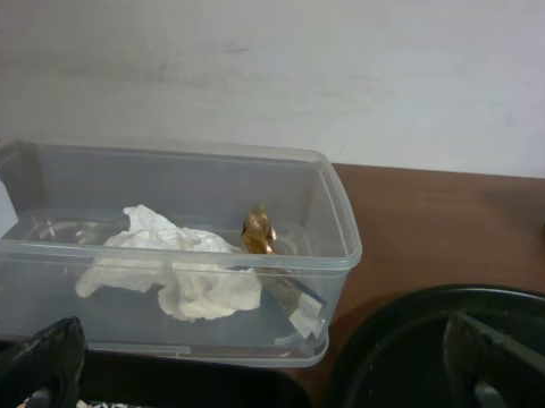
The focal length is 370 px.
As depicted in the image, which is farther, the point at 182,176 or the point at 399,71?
the point at 399,71

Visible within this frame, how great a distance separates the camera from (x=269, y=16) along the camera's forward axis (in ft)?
1.707

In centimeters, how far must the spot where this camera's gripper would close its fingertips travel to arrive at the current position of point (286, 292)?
16.1

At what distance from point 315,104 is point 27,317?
1.555ft

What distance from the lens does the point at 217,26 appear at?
1.721 feet

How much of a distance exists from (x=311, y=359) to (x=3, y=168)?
326 millimetres

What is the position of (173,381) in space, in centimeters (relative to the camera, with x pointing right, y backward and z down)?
(-6.6, -24.3, 11.8)

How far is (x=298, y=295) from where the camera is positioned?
0.253 meters

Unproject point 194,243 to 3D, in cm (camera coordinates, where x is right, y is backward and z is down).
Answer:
(-7.1, -33.5, 3.6)

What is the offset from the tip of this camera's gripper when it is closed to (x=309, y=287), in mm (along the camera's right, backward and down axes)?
(26, -148, 21)

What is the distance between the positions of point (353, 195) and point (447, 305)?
0.756 ft

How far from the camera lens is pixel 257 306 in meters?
0.317

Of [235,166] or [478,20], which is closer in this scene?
[235,166]

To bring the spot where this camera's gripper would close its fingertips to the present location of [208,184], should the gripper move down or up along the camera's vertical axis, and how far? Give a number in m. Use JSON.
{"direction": "up", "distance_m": 0.056}

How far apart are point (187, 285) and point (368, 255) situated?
0.711 ft

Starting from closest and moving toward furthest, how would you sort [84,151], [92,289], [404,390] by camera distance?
[92,289] < [404,390] < [84,151]

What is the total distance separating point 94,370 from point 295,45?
480mm

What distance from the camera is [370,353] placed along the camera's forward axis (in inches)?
11.54

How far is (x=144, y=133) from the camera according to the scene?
1.972 ft

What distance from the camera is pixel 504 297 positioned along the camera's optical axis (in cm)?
34.7

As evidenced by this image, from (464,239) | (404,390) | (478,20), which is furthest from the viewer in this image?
(478,20)

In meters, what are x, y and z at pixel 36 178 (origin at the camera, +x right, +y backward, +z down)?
(-0.248, -0.383, -0.027)

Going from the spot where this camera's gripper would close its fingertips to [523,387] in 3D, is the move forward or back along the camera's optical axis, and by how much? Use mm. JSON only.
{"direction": "back", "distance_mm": 27}

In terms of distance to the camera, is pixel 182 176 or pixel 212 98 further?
pixel 212 98

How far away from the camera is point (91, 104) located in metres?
0.574

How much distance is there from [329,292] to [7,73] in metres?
0.590

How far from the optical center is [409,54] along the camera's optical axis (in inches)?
21.79
